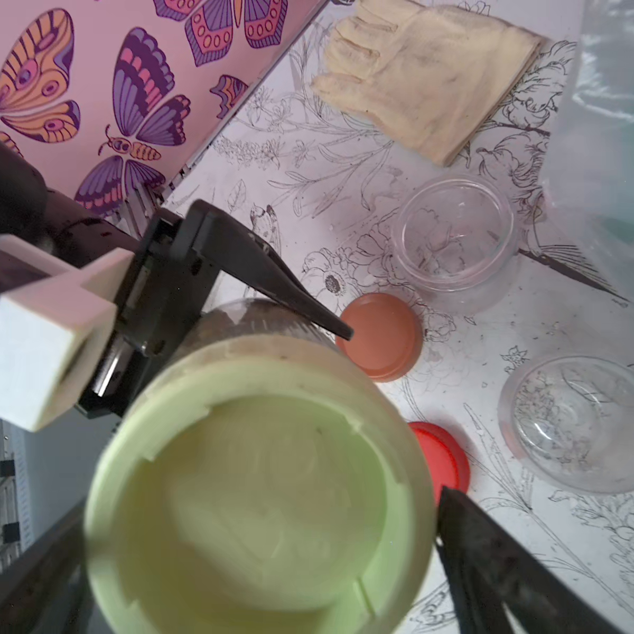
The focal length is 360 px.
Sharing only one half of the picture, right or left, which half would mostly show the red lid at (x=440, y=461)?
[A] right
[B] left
A

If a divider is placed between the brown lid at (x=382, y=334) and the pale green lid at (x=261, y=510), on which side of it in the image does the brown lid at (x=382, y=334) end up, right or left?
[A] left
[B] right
B

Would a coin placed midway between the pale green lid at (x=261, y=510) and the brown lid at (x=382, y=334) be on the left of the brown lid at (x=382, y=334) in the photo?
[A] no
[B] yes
B

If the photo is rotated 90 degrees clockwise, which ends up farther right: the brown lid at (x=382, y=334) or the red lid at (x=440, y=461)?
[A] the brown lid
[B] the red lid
A

